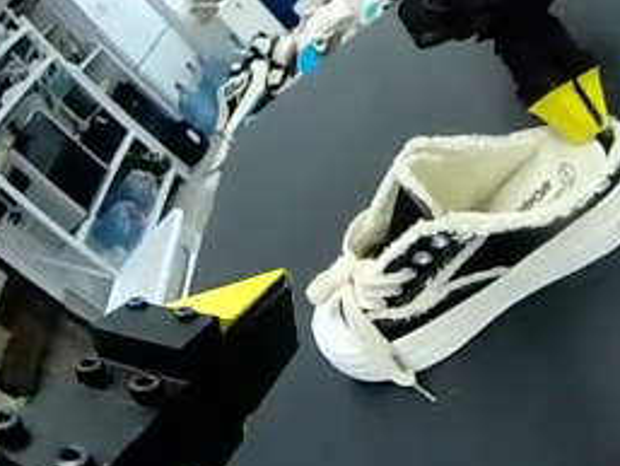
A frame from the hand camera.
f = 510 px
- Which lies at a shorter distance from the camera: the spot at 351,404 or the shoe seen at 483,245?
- The shoe seen at 483,245 is in front.
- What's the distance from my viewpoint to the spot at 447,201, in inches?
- Roughly 13.0 inches from the viewpoint.
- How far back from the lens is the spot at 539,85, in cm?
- That's 25.1 centimetres.
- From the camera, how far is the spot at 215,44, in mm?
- 4136 millimetres, roughly.
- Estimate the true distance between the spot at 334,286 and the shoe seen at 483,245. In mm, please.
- approx 110 millimetres
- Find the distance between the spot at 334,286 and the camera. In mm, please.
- About 341 millimetres from the camera.
